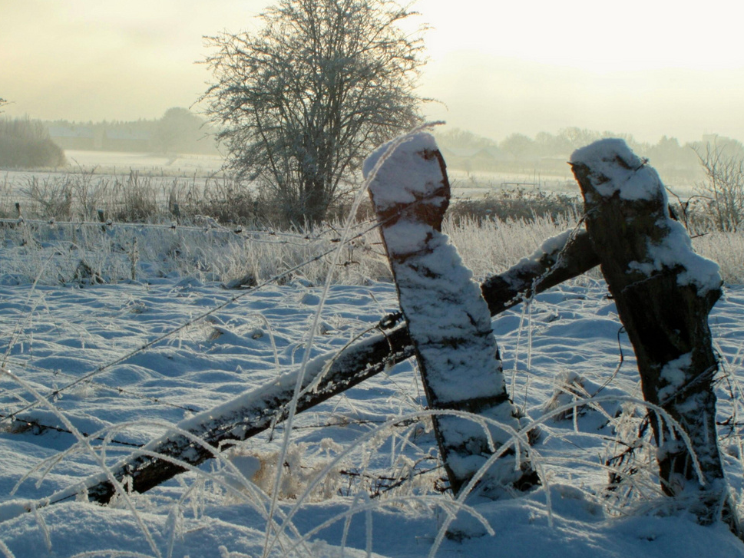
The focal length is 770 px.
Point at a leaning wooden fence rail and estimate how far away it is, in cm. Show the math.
Pixel: (322, 377)
Opposite edges: (47, 500), (591, 246)
Apparent span = sqrt((591 - 47)**2 + (500 - 246)**2) = 600 px
True span ~ 183.5 cm
Depth = focal length * true span / apparent span = 770 * 183.5 / 600 = 235.5 cm
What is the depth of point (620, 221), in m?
2.258
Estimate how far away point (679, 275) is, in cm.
221.3
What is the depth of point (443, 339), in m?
2.288
